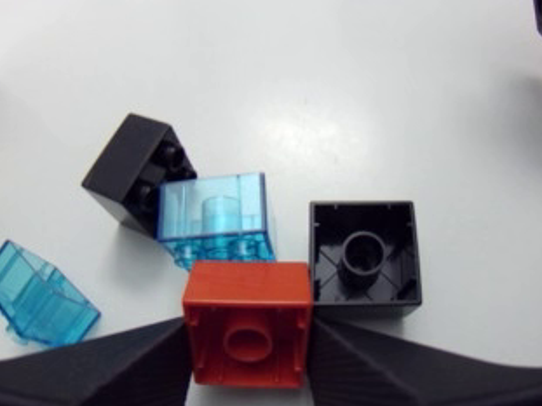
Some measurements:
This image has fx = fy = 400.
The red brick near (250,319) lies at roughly 0.095 m from the camera.
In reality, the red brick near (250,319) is 0.031 m wide.
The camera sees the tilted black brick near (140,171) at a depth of 0.121 m.
